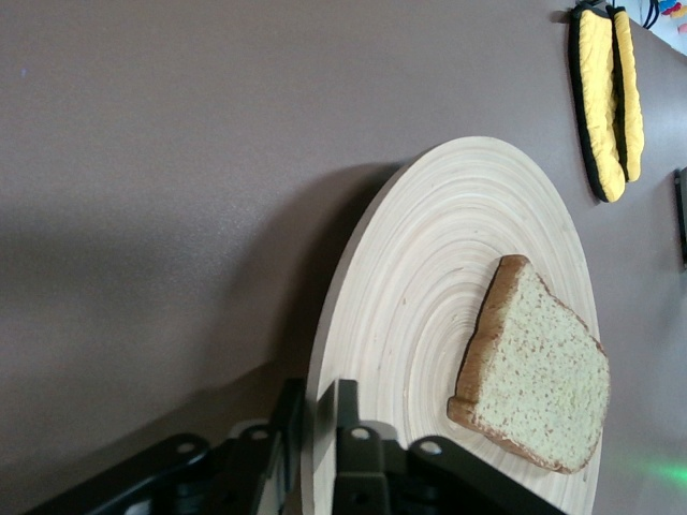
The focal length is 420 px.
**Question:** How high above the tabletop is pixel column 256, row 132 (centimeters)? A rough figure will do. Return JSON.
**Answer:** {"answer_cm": 0}

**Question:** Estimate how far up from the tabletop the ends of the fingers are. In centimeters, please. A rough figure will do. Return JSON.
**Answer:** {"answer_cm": 3}

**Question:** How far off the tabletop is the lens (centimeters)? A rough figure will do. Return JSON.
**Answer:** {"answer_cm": 16}

